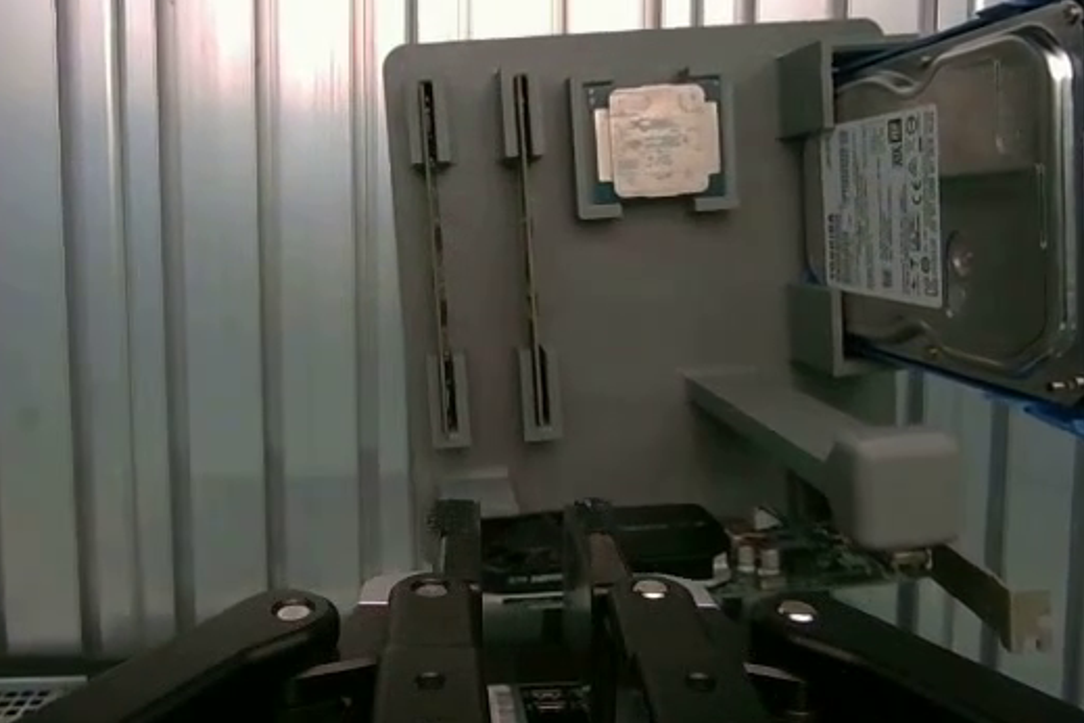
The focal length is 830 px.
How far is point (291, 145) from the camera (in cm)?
33.8
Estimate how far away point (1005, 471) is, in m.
0.36
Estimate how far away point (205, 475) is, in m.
0.34
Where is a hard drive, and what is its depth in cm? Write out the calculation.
Position in the image: (972, 210)
Edges: (967, 30), (978, 383)
Size in the image = sqrt((978 - 967)**2 + (383 - 30)**2) = 353 px
Real size ~ 10.1 cm
Depth = focal length * real size / size in the image = 830 * 10.1 / 353 = 23.7 cm
